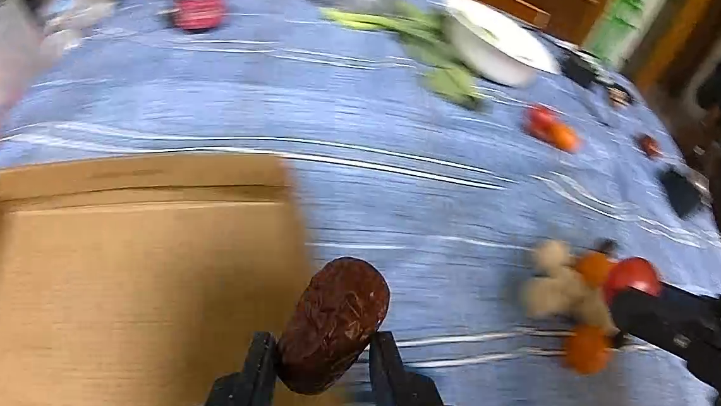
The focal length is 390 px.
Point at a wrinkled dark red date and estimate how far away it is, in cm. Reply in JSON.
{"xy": [335, 325], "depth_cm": 10.8}
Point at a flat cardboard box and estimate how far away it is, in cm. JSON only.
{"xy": [123, 296], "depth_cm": 19.3}
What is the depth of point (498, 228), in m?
0.275
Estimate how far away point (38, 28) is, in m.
0.607
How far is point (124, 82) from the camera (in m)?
0.275
